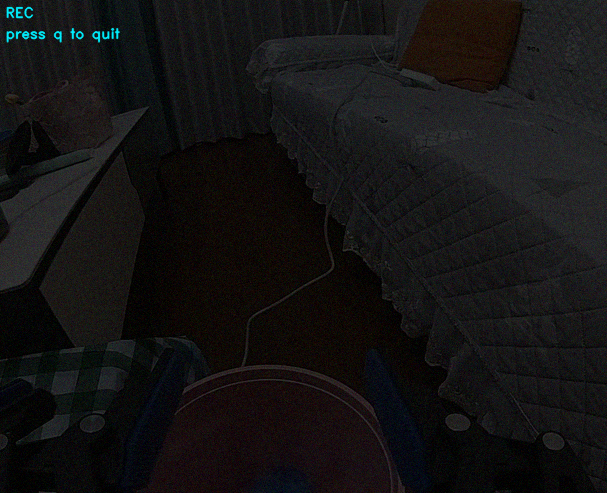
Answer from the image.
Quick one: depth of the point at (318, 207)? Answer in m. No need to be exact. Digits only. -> 1.3
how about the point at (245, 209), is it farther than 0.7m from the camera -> Yep.
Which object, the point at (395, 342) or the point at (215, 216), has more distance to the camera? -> point at (215, 216)
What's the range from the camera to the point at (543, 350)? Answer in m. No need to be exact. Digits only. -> 0.3
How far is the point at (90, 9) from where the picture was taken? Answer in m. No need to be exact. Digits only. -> 1.4
